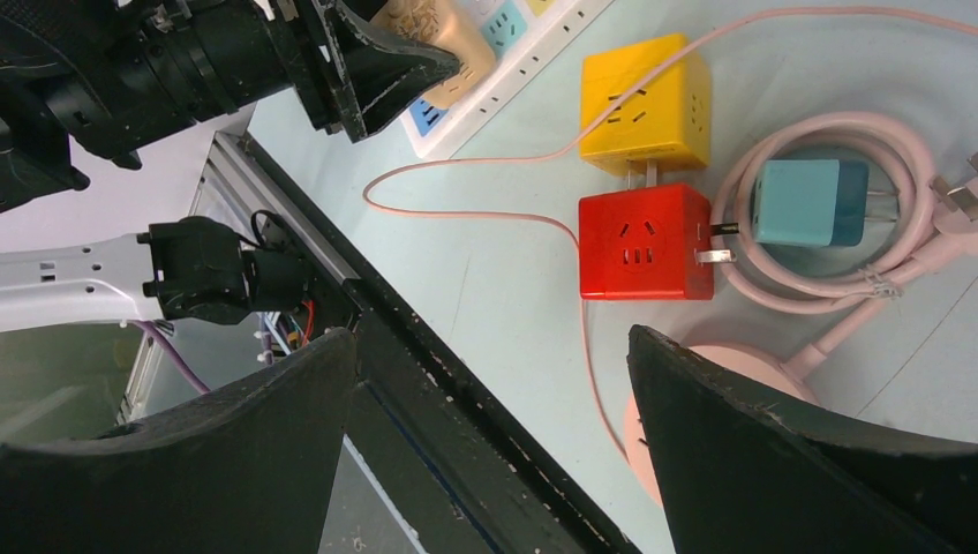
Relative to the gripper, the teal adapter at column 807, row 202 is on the right.
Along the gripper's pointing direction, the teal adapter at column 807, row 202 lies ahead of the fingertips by 3.8 in.
